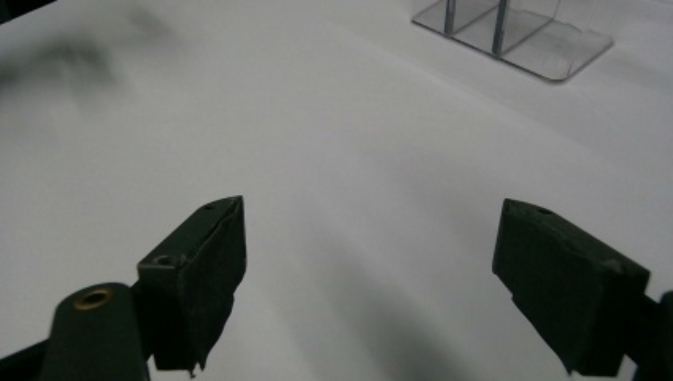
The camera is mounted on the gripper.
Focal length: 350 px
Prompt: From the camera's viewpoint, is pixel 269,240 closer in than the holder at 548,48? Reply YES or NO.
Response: YES.

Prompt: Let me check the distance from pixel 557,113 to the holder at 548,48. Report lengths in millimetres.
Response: 56 mm.

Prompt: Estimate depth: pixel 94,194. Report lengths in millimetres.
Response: 231 mm.

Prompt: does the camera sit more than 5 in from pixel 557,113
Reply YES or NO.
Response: YES.

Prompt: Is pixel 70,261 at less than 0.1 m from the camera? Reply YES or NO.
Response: NO.

